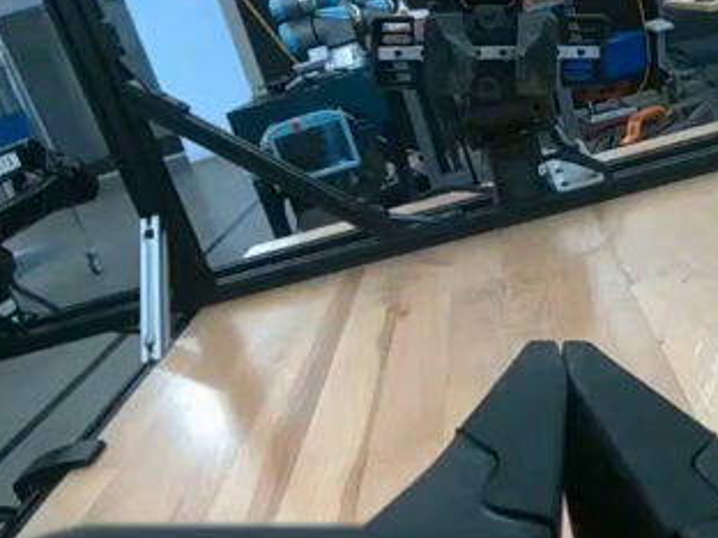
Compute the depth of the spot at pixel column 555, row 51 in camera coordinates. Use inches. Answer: approximately 21.7 inches
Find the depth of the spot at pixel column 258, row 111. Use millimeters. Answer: approximately 2837 millimeters
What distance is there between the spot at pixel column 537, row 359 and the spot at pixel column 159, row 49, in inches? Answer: approximately 215.2 inches
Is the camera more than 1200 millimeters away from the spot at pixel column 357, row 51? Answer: yes
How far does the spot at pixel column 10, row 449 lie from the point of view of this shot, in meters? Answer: approximately 3.003 meters
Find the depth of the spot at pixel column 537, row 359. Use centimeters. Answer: approximately 9.6 centimeters
